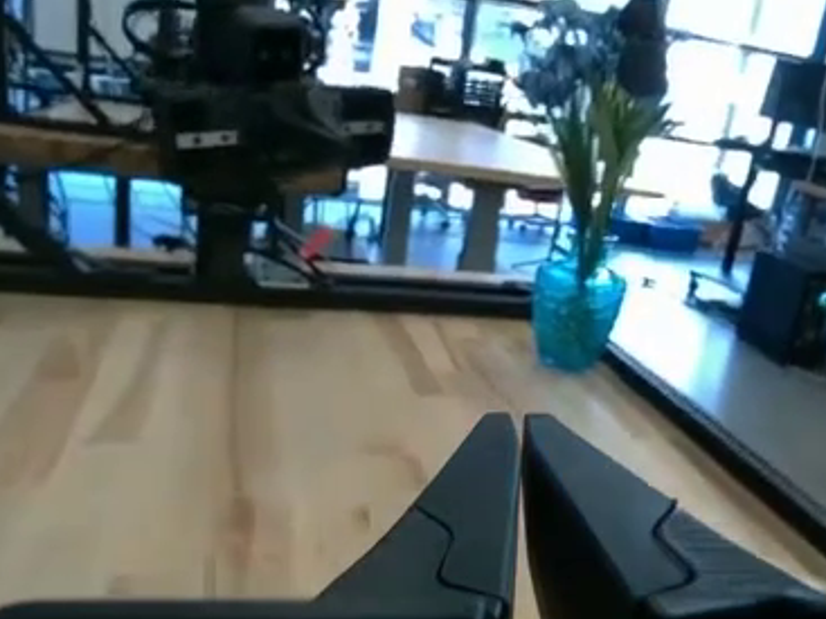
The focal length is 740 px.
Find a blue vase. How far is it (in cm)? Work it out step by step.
Position in the image: (575, 307)
Opposite edges: (561, 367), (581, 281)
Span in pixels = sqrt((581 - 561)^2 + (367 - 281)^2) = 88 px
Real span: about 8.2 cm
Distance from the camera = focal length * real span / span in pixels = 740 * 8.2 / 88 = 69.0 cm
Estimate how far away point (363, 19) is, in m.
4.225
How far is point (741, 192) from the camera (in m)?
4.455
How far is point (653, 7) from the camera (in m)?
0.511
